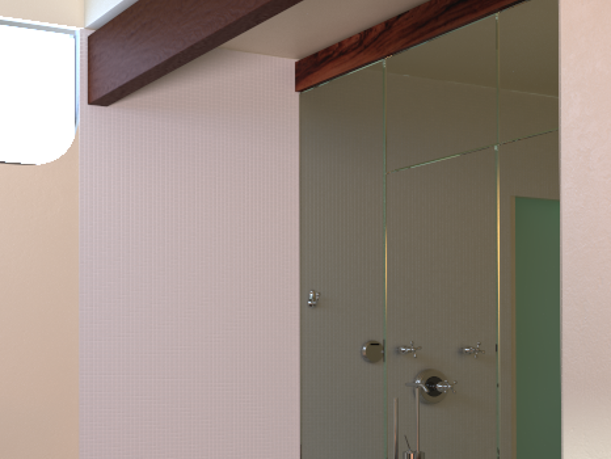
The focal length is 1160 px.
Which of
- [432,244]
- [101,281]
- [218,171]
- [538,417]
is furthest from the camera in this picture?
[218,171]

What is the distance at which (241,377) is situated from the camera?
16.8 ft

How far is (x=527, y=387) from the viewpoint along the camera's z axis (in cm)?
401

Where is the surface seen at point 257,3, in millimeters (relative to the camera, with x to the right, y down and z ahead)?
(-152, -693, 3697)

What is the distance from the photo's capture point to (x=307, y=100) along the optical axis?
541cm

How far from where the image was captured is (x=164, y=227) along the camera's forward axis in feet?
16.5

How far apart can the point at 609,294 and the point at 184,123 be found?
309 cm

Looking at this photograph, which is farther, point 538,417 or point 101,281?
point 101,281

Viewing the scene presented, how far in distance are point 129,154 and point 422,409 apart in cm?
165

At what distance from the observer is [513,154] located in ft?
13.7

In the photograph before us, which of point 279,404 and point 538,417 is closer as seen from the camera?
point 538,417

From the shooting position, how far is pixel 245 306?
5181mm

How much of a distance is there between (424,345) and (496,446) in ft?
1.82

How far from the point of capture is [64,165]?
4.82 metres

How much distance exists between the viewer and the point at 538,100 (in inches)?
161

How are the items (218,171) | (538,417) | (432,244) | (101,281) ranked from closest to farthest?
1. (538,417)
2. (432,244)
3. (101,281)
4. (218,171)

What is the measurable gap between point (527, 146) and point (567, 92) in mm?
1653

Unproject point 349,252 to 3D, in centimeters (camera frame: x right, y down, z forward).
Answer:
(19, 10, 501)

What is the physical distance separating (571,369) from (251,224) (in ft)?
9.77

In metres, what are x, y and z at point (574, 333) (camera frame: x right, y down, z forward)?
(0.55, 0.21, 2.39)

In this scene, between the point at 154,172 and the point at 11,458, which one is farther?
the point at 154,172

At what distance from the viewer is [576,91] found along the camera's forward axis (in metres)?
2.46

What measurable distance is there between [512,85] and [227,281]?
1588 mm
